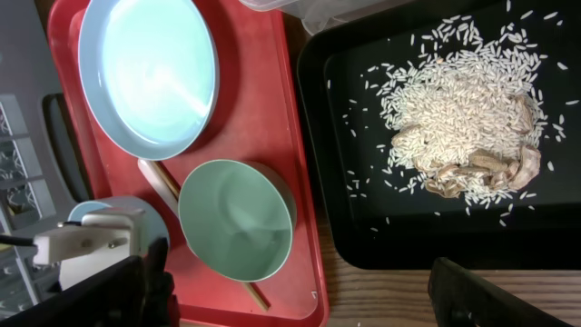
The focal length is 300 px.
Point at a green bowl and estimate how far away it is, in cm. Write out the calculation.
Position in the image: (237, 205)
Opposite edges: (230, 277), (242, 162)
Span in the image = sqrt((242 - 230)^2 + (277 - 162)^2) = 116 px
Real span ≈ 11.3 cm
Distance from the camera = focal length * real span / span in the image = 300 * 11.3 / 116 = 29.2 cm
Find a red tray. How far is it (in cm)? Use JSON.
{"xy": [252, 130], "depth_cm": 29.1}
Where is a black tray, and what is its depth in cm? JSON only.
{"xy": [533, 244], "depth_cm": 21.4}
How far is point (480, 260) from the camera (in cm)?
21.1
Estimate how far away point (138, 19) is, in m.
0.307
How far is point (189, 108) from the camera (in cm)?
30.9
